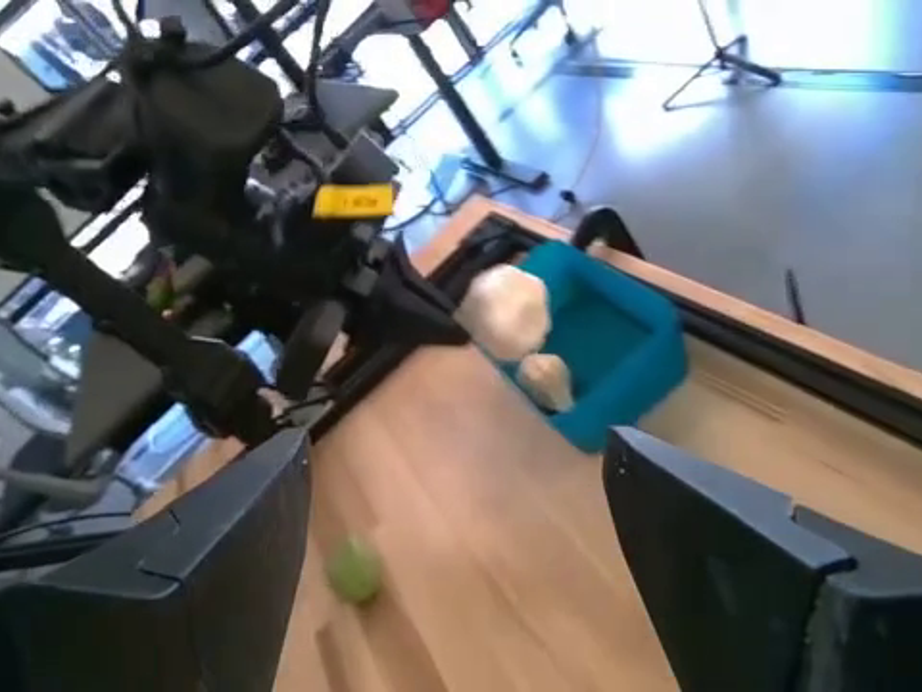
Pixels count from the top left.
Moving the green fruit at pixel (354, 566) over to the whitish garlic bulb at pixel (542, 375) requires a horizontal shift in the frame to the right.
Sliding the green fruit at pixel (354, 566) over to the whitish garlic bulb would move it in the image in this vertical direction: up.
